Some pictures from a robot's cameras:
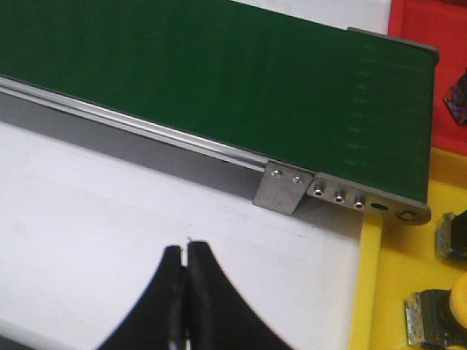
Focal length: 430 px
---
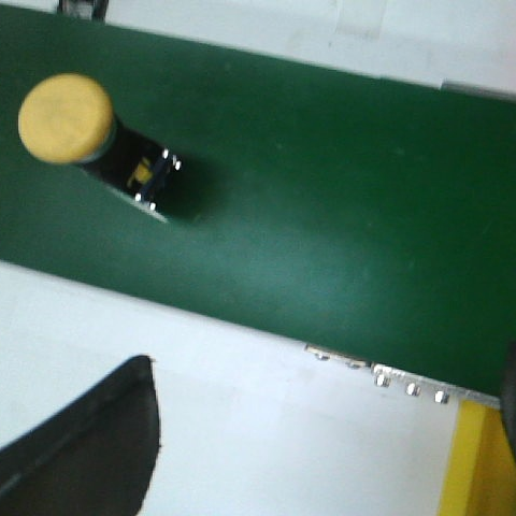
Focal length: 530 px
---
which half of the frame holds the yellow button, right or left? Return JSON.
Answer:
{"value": "left"}
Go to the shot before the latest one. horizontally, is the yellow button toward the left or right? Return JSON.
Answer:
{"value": "right"}
